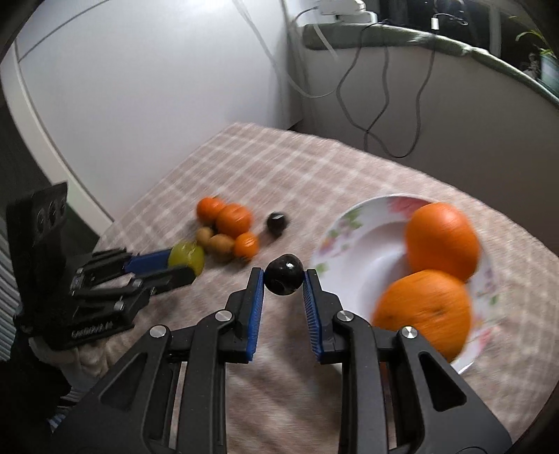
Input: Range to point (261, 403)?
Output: 12.6 centimetres
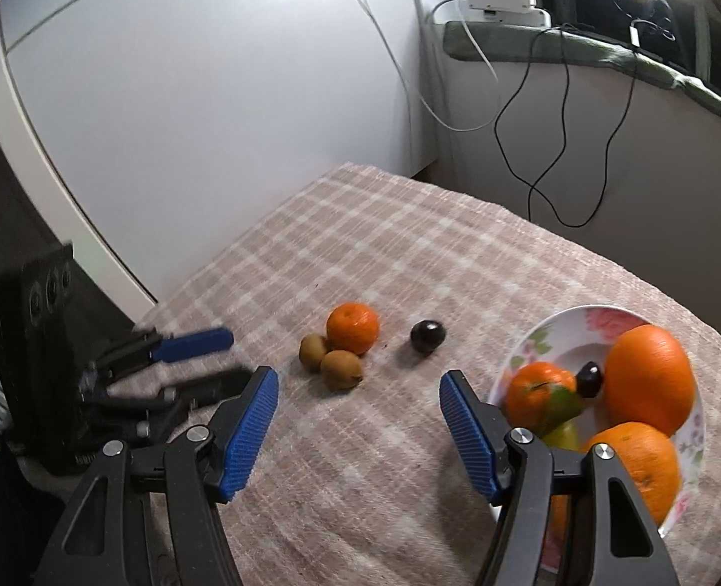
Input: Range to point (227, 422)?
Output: 8.0 centimetres
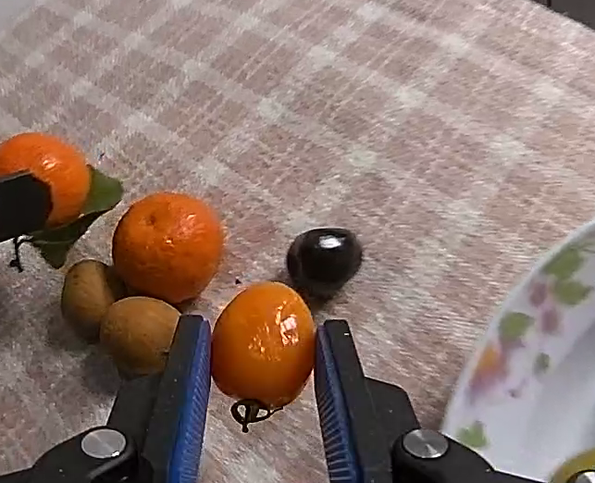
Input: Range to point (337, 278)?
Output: 18.6 centimetres
